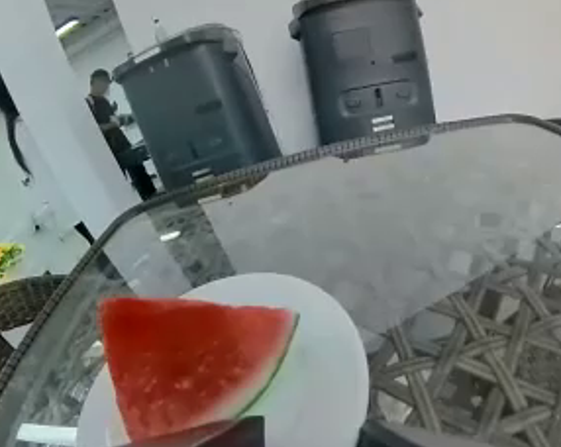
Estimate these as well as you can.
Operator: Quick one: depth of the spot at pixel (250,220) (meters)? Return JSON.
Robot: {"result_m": 0.300}
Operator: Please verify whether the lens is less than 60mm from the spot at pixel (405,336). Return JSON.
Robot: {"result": false}
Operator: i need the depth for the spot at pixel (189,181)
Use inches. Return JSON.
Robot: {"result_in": 57.2}
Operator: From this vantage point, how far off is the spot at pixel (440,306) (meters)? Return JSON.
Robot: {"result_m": 0.150}
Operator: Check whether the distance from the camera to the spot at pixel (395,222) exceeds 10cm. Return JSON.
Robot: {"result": true}
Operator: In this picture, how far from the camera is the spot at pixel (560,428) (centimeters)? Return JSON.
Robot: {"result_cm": 7.4}
